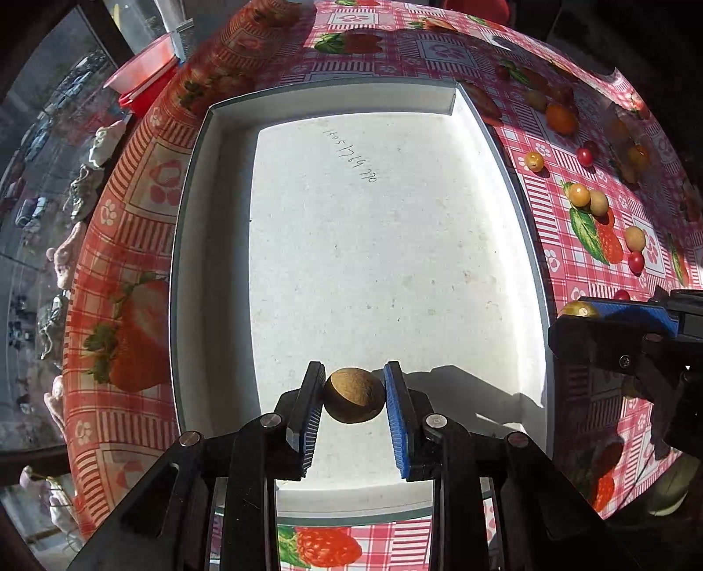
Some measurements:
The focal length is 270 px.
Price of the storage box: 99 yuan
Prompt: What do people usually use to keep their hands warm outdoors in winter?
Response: Gloves or mittens

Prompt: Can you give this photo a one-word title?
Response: Grasping

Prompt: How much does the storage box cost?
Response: The storage box costs 99 yuan.

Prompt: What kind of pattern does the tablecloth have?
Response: It has a red, pink and white checked pattern with strawberries and paw prints.

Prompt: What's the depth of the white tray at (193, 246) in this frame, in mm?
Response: 151 mm

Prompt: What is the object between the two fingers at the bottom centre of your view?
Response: It is a small, round, brown object that looks like a longan or similar fruit.

